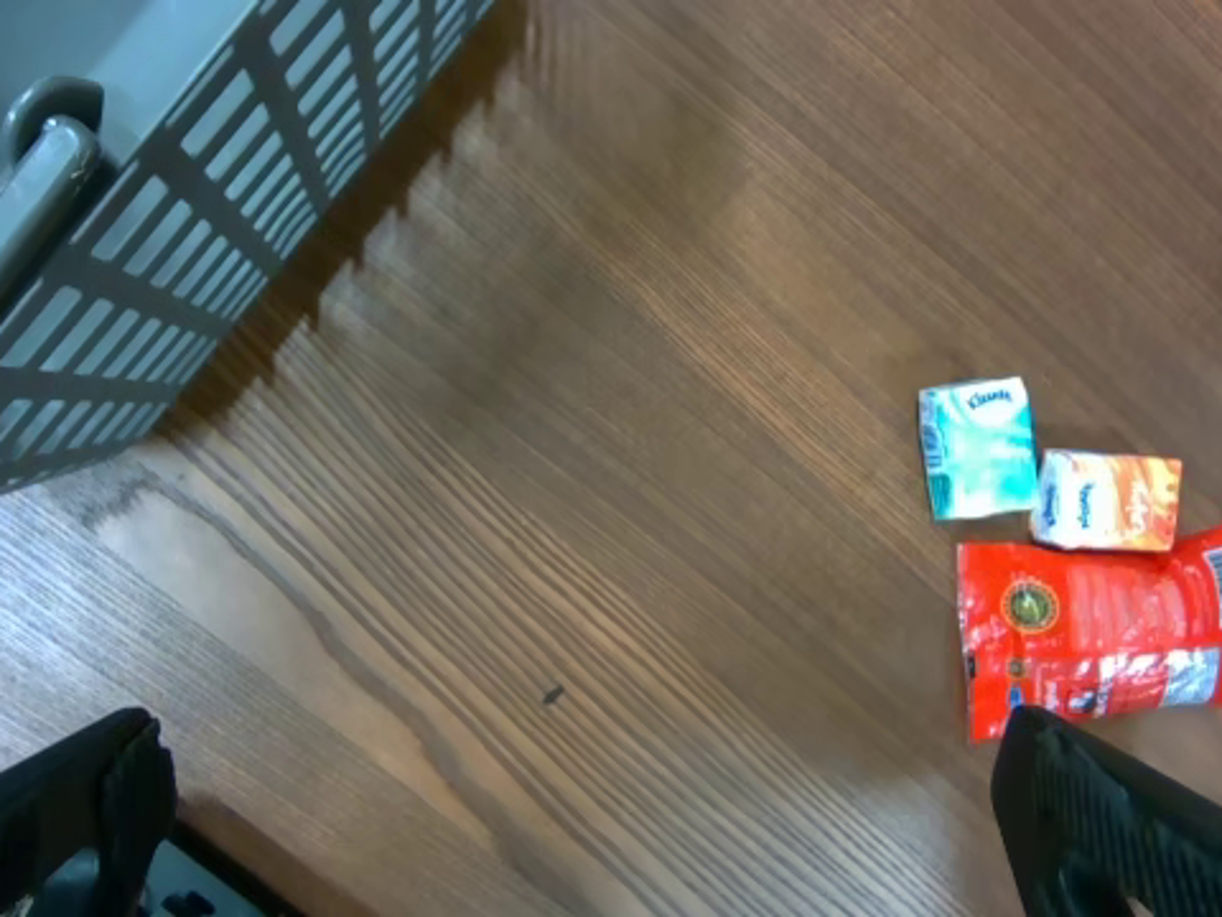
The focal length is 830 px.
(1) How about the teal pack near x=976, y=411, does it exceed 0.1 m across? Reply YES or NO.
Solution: NO
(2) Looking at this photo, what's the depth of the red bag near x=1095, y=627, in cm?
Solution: 44.6 cm
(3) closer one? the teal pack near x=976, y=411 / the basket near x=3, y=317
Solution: The basket
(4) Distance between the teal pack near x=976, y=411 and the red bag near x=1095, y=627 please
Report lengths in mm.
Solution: 137 mm
